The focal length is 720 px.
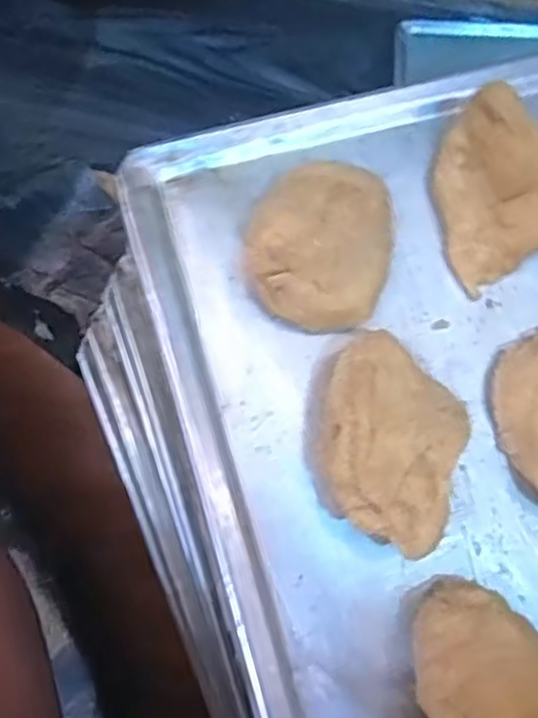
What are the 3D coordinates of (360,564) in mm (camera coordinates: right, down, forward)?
(29, 66, 238)

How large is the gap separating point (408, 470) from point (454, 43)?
632 millimetres

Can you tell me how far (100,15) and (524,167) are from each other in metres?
0.657

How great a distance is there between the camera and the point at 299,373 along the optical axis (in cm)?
24.6

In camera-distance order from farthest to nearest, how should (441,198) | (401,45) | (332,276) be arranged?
(401,45) → (441,198) → (332,276)

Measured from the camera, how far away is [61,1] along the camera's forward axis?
29.40 inches

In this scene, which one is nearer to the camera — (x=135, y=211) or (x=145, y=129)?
(x=135, y=211)

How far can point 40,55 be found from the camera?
0.738m

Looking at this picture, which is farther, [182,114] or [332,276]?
[182,114]

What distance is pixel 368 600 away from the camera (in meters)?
0.236

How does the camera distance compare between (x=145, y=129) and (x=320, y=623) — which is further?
(x=145, y=129)

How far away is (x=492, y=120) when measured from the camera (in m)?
0.240

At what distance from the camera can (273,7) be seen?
755 mm

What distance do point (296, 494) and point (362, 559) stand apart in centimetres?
2.9

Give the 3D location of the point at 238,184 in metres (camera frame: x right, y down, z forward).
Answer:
(-0.011, -0.062, 0.253)

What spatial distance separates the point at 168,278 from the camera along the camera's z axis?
9.58 inches

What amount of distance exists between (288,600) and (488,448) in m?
0.085

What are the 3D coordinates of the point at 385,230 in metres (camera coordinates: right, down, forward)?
(0.039, -0.043, 0.241)

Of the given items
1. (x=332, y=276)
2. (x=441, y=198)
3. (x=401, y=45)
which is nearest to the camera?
(x=332, y=276)

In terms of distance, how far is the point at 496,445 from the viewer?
25.2 cm

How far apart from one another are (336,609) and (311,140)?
0.525 feet

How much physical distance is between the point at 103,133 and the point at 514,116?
575 mm

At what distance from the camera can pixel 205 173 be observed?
25.2cm
